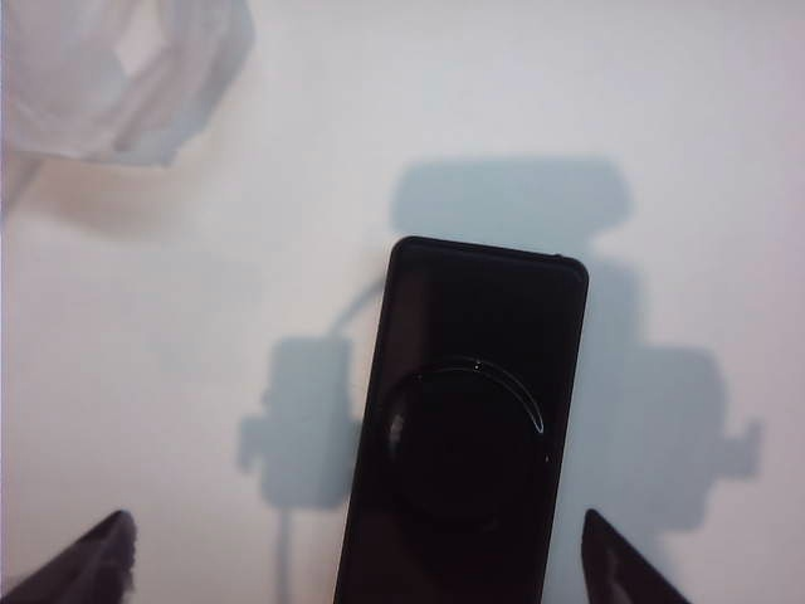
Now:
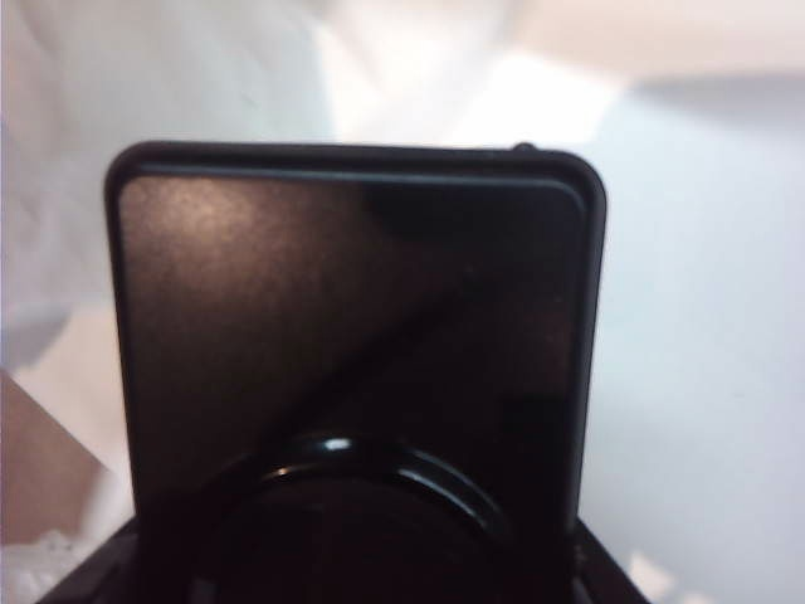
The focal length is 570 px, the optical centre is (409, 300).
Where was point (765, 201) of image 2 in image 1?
[294, 283]
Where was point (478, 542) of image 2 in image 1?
moved
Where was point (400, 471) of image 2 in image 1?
moved
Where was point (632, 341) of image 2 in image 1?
[227, 401]
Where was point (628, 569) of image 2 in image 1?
[255, 589]
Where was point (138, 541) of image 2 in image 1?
on the gripper
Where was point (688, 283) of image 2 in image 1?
[257, 349]
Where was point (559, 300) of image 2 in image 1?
moved
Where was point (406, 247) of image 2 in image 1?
moved
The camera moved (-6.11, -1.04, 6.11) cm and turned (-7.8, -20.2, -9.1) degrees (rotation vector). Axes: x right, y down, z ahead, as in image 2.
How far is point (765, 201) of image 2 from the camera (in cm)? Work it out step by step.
Same point in image 1: (294, 283)
Lens distortion: small
Corrected for the turn = (294, 283) rotated by (7.8, 20.2, 9.1) degrees = (507, 202)
Parallax in x = 507 - 765 = -258 px
Pixels from centre = 507 - 409 = 98 px
Depth = (focal length * move right - pixels from centre * move ahead) / parallax = (570 * (-6.11) - 98 * 6.11) / (-258) = (-3482.7 - 598.78) / (-258) = -4081.48 / (-258) = 15.8 cm
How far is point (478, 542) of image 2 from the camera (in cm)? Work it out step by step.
Same point in image 1: it moved, so can't triangulate
Depth: about 8.4 cm
